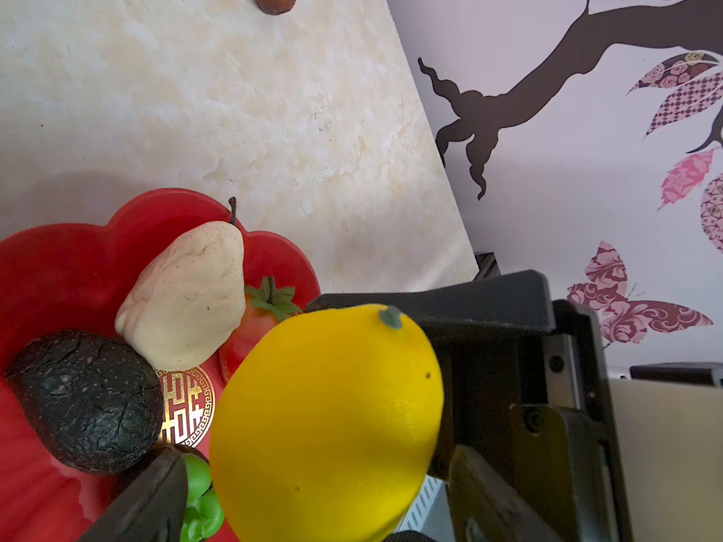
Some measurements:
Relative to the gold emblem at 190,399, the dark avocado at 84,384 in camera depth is closer.
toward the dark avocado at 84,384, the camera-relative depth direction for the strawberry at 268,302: closer
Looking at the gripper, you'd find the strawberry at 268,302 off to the left in this shot.
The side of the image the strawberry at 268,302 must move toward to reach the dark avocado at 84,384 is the left.
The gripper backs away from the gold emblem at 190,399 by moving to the right.
